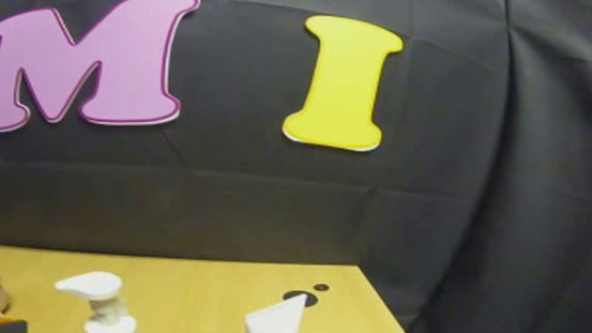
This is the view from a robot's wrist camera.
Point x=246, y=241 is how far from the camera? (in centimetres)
52.9 centimetres from the camera.
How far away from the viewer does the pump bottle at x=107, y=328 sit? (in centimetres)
It's about 18.8 centimetres away.
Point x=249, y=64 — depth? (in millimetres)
It's 427 millimetres away.
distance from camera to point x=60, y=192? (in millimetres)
Point x=60, y=192 sits about 432 millimetres away.
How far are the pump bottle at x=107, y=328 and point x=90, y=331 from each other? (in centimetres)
Close to 1.6 centimetres.
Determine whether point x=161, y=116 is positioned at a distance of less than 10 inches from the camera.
Nope.
